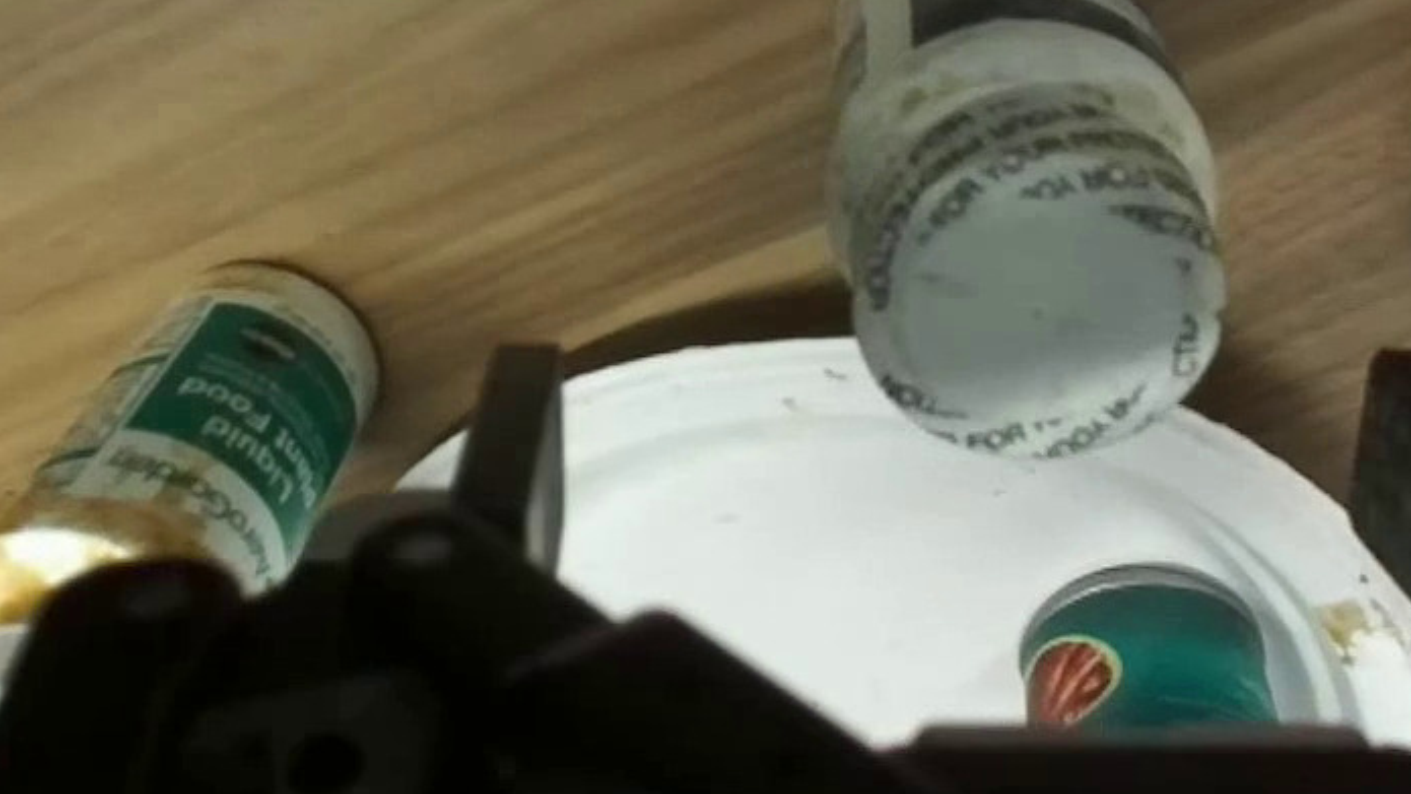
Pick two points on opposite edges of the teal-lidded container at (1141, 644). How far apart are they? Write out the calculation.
Actual size: about 4.3 cm
Edge pixels: (1019, 654), (1261, 641)
Size in pixels = sqrt((1261 - 1019)^2 + (654 - 641)^2) = 242 px
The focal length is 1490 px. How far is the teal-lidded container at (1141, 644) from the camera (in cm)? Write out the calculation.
Distance = focal length * actual size / size in pixels = 1490 * 4.3 / 242 = 26.5 cm
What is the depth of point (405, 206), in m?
0.26
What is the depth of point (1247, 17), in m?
0.23
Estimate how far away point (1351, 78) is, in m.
0.23
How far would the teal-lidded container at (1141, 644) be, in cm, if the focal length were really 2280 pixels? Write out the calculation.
Distance = focal length * actual size / size in pixels = 2280 * 4.3 / 242 = 40.5 cm
